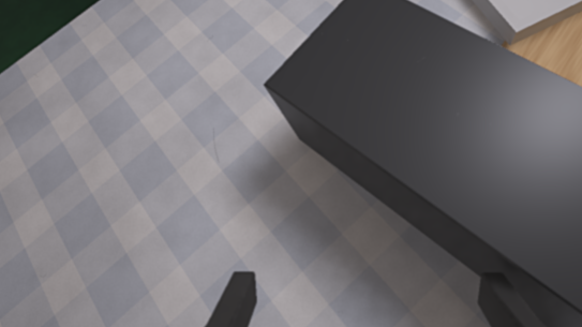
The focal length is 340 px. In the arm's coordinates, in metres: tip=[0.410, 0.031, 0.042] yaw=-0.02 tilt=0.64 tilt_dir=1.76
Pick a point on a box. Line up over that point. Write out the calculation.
Box: pixel (500, 166)
Going straight down, the gripper lands at: (375, 287)
Offset right in the picture ≈ 0.050 m
Offset up in the picture ≈ 0.041 m
Picture right, in the arm's axes = (cos(yaw), sin(yaw)) = (cos(-0.02), sin(-0.02)) = (1.000, -0.020)
Picture up, in the arm's axes = (-sin(yaw), cos(yaw)) = (0.020, 1.000)
Move = offset right * picture right + offset up * picture up = 0.050 * (1.000, -0.020) + 0.041 * (0.020, 1.000) = (0.051, 0.040) m
Goal = tip + move = (0.410, 0.031) + (0.051, 0.040) = (0.461, 0.071) m
Distance to move = sqrt(0.051^2 + 0.040^2) = 0.065 m
Lined up before the move (within 0.02 m)? 0.065 >= 0.02, so no
